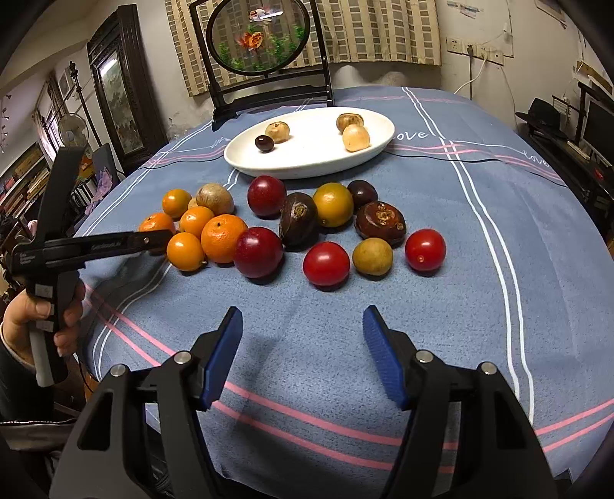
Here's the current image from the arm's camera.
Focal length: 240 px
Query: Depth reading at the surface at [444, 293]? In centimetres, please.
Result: It's roughly 14.1 centimeters from the lens.
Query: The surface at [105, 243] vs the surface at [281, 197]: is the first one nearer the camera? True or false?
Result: True
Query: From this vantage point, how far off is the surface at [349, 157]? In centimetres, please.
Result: Approximately 23.5 centimeters.
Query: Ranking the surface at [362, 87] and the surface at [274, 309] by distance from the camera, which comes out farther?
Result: My answer is the surface at [362, 87].
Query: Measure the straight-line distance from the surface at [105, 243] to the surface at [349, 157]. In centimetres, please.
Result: Straight line: 24.3 centimeters.
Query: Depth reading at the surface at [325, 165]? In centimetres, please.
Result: It's 23.7 centimeters away.
